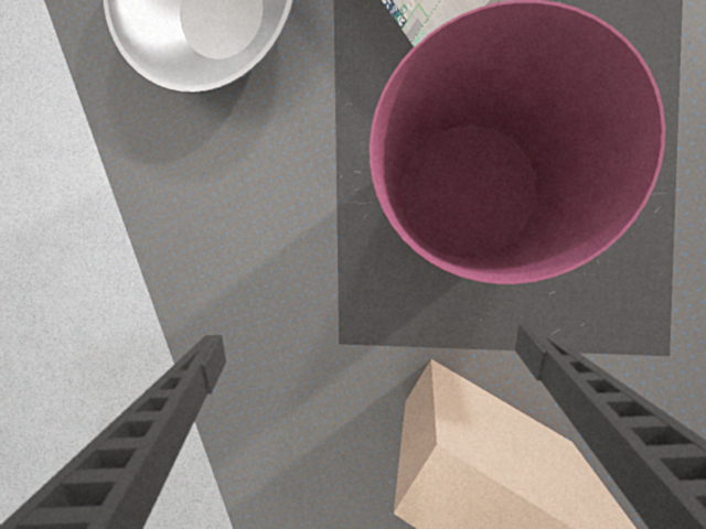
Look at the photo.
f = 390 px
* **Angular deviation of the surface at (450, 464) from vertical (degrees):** 90
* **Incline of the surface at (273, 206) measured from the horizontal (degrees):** 0
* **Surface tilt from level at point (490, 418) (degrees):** 90
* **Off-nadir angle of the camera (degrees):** 11
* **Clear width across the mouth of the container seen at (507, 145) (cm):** 10.7
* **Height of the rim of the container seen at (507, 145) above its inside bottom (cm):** 14.8
